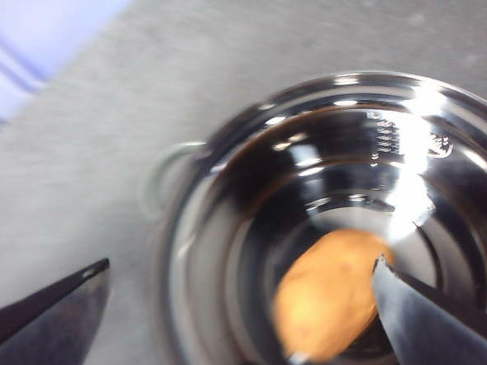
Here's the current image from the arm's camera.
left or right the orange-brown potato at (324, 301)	right
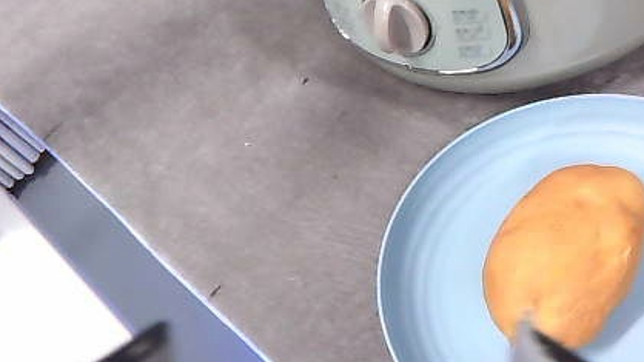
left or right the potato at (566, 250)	right
